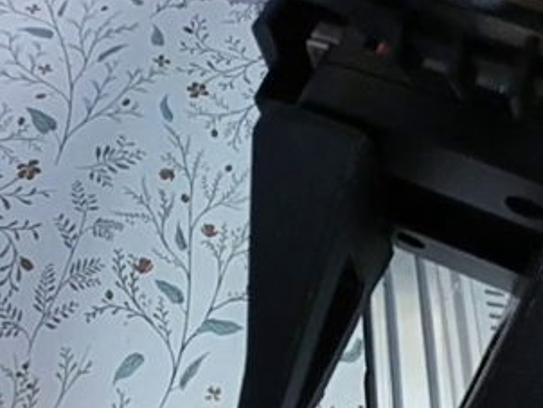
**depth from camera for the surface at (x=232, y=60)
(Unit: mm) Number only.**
554

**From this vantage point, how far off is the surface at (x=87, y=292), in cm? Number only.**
38.6

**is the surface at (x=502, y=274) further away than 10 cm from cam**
Yes

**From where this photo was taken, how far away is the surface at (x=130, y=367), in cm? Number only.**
36.3

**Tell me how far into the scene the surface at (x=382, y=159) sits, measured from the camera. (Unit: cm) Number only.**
11.3

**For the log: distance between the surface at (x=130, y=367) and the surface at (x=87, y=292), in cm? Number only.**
5.9

